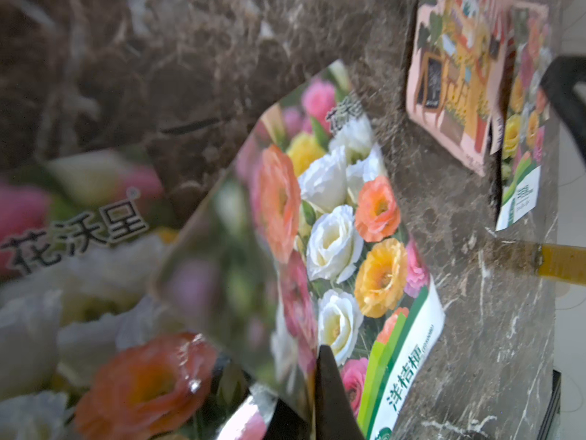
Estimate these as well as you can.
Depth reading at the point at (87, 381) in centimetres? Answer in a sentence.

Measured from the camera, the point at (87, 381) is 6.9 cm away.

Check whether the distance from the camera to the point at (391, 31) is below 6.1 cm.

no

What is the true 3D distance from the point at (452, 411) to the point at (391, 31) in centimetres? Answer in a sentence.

The distance separating the point at (452, 411) and the point at (391, 31) is roughly 26.0 cm.

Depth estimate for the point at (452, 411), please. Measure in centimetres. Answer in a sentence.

The distance from the camera to the point at (452, 411) is 19.1 cm.

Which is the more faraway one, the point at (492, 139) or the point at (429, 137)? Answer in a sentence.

Seen from the camera, of the point at (492, 139) and the point at (429, 137) the further one is the point at (492, 139).

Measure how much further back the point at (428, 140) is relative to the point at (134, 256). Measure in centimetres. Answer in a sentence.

The point at (428, 140) sits deeper in the scene than the point at (134, 256), by 7.4 cm.

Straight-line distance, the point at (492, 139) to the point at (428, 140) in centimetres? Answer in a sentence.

The point at (492, 139) and the point at (428, 140) sit about 10.0 cm from each other.

